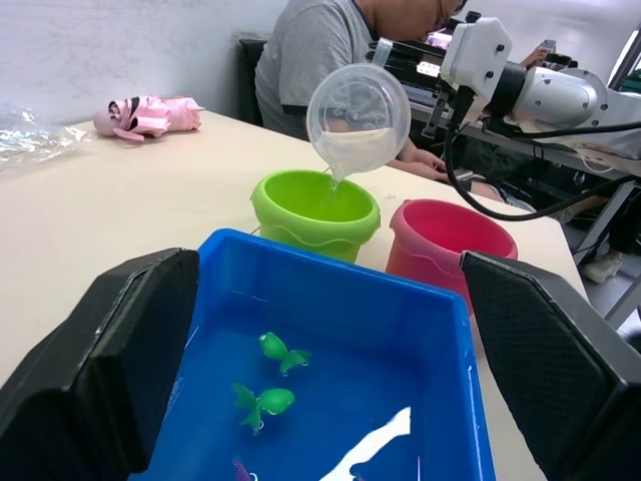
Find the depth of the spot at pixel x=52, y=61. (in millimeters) Around 583 mm.
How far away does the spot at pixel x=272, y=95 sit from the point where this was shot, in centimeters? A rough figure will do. That's 92 cm.
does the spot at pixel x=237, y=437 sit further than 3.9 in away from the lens Yes.
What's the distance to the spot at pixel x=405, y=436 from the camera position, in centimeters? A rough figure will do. Depth: 25 cm.
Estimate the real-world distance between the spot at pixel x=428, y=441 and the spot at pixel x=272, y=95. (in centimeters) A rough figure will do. Somewhere around 84 cm.
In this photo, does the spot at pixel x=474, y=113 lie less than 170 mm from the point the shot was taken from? No.
